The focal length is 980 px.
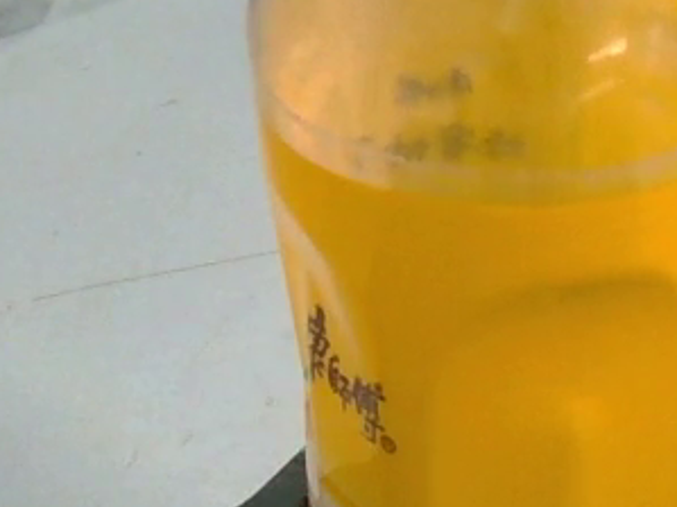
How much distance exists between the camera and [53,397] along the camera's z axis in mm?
374

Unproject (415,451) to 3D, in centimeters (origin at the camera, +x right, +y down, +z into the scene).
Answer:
(0.7, 1.7, 8.1)

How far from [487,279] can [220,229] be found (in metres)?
0.306

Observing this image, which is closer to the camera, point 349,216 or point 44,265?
point 349,216

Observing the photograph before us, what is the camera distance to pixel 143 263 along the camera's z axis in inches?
14.93

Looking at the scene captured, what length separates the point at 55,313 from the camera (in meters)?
0.384

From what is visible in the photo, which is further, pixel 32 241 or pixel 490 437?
pixel 32 241

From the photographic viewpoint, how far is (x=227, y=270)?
0.368 meters

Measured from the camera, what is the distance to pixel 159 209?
0.384 meters

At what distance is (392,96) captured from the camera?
0.072m

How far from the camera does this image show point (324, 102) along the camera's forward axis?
7.5 cm

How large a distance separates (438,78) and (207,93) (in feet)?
1.081

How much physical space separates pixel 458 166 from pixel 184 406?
299 mm

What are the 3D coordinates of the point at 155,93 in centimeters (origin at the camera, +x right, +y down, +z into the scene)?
(-6.6, -6.0, 40.0)

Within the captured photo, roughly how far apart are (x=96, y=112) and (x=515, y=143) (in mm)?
354

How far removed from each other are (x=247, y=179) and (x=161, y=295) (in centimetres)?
5.2

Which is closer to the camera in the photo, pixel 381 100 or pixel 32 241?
pixel 381 100

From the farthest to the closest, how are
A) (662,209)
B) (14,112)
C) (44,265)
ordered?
(14,112)
(44,265)
(662,209)

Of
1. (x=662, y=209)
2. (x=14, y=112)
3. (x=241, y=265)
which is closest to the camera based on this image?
(x=662, y=209)

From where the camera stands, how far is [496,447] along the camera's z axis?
0.260 feet

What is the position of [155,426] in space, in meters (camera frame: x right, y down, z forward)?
(-0.062, 0.061, 0.358)

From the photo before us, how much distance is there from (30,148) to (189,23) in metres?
0.077

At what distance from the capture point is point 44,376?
0.378 meters
